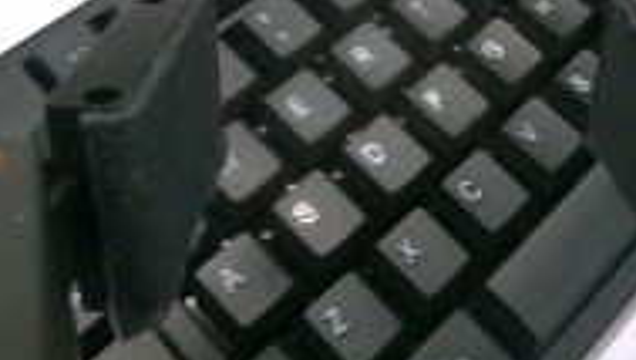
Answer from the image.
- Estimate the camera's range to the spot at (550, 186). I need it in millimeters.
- 151 mm, roughly.
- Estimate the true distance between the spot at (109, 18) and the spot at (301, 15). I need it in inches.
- Roughly 1.7 in.
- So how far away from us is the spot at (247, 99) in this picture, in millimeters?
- 154 mm from the camera.
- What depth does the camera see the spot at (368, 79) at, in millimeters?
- Depth: 155 mm.
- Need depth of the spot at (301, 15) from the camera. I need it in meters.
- About 0.160 m from the camera.
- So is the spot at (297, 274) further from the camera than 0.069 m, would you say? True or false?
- true
